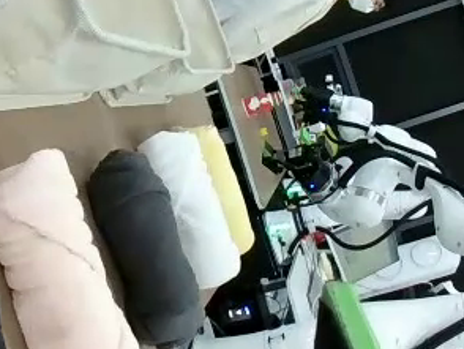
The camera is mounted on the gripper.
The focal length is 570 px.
1. In a right-to-left scan of the image, is the grey towel @ (130, 198) met before or after the midpoint?
after
2. Which way should the wrist camera pan, right or left, to bring the grey towel @ (130, 198) to the middle of the image?
left
